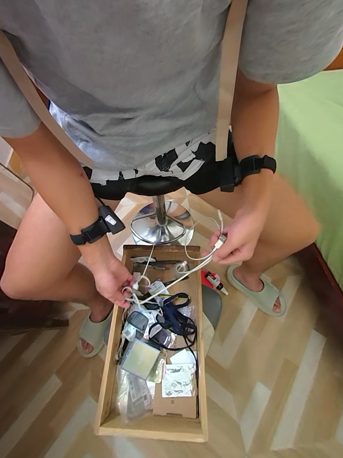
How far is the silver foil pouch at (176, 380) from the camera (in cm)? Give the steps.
Edges: (161, 381), (196, 381)
Actual span ~ 9.5 cm
Apparent span = 196 - 161 = 35 px
Focal length ~ 180 px
Distance = focal length * actual span / apparent span = 180 * 9.5 / 35 = 48.9 cm
